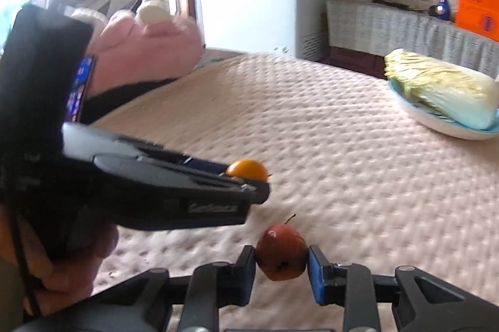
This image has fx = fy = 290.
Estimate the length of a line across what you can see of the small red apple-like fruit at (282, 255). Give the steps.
Actual span ≈ 2.6 cm
Edges: (270, 227), (292, 278)
Apparent span = √((292 - 270)² + (278 - 227)²) = 56 px
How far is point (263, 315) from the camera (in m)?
0.170
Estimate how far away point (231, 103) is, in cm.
39.9
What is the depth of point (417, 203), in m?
0.246
